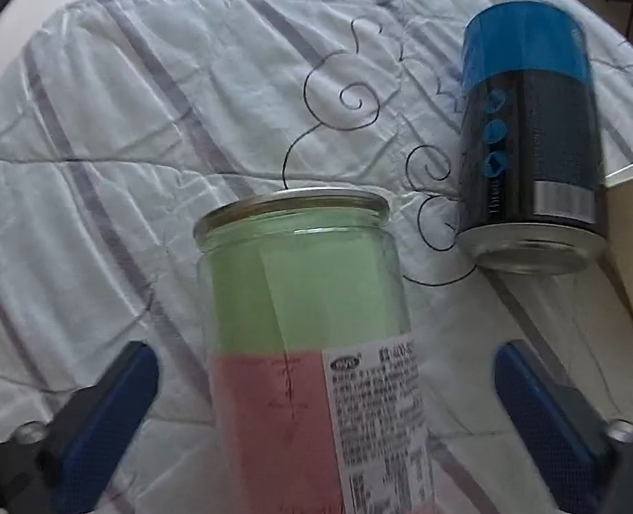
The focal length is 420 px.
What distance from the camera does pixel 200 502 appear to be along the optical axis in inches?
5.95

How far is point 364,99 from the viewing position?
191mm

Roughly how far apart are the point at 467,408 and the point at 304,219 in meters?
0.12

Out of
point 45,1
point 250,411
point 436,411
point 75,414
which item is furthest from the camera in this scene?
point 45,1

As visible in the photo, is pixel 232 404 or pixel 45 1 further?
pixel 45 1

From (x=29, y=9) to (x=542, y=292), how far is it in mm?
1635

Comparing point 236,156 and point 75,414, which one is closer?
point 75,414

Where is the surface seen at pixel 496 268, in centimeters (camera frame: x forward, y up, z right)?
(17.3, -0.6, 7.9)

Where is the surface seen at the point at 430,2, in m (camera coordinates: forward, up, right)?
(0.207, 0.149, 0.067)

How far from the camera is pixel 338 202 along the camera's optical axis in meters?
0.12

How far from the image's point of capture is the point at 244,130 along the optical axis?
0.18m

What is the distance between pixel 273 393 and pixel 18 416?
141mm

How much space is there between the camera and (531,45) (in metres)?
0.14

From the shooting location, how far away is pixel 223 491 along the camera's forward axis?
0.502ft

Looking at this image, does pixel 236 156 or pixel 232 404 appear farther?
pixel 236 156

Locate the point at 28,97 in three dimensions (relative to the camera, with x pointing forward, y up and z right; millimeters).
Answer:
(180, 86, -162)

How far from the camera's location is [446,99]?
0.639 ft

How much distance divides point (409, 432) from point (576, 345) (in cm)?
12.0

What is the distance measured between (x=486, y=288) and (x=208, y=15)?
20.0cm

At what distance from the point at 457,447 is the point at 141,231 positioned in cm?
16.7

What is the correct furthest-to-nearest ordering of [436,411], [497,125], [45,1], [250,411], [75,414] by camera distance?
[45,1] → [436,411] → [497,125] → [250,411] → [75,414]

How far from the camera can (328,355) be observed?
0.11m

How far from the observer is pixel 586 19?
0.713 feet
